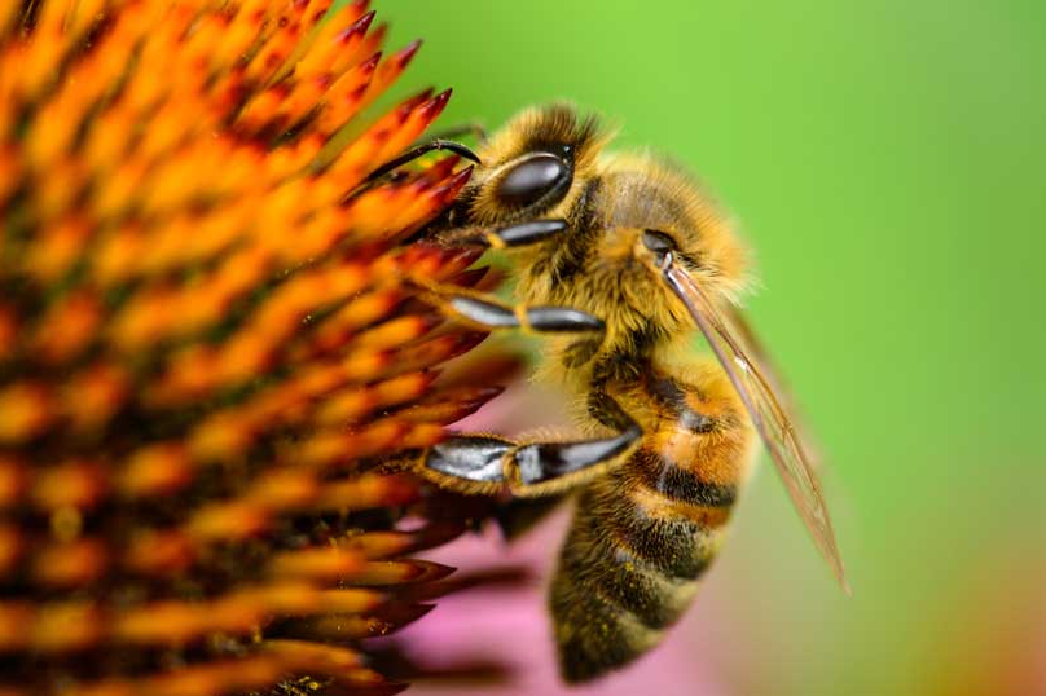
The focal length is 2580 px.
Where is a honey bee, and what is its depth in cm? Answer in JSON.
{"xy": [622, 374], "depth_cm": 5.9}
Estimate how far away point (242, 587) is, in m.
0.051
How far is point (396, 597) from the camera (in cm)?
5.4
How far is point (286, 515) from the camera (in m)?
0.052
